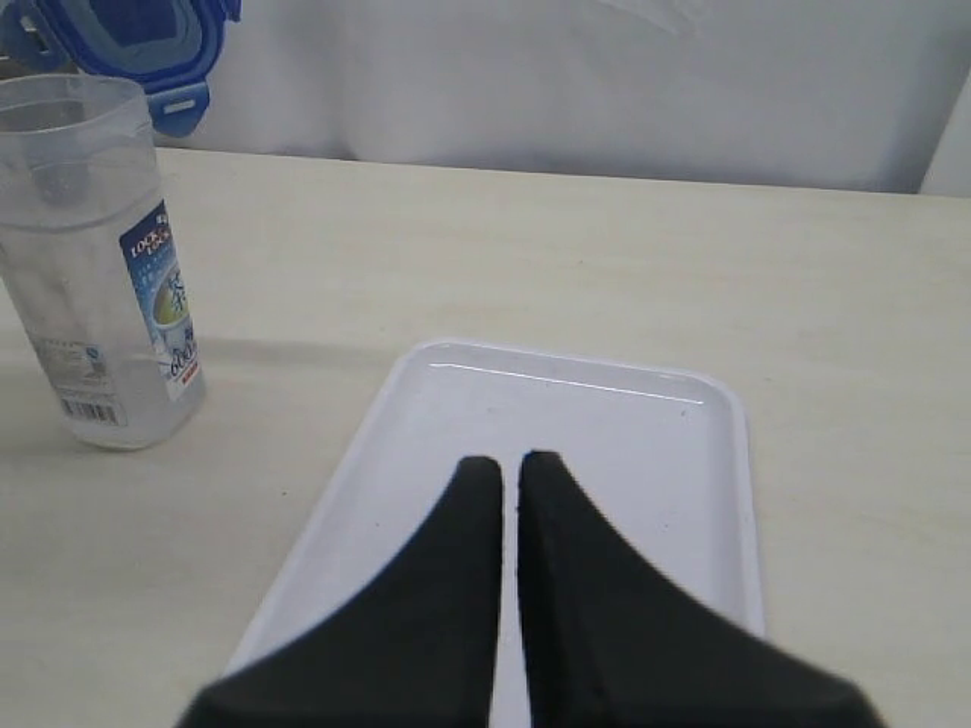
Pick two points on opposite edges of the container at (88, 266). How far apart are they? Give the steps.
Real size ≈ 18.4 cm
Edges: (50, 77), (127, 448)
Size in the image = √((127 - 50)² + (448 - 77)²) = 379 px
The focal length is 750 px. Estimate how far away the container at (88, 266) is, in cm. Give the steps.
Distance from the camera = focal length · real size / size in the image = 750 · 18.4 / 379 = 36.4 cm
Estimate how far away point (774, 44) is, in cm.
65.8
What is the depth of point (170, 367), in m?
0.39
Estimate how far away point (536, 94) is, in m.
0.71
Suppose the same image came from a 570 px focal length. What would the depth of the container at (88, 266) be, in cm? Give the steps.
Distance from the camera = focal length · real size / size in the image = 570 · 18.4 / 379 = 27.7 cm
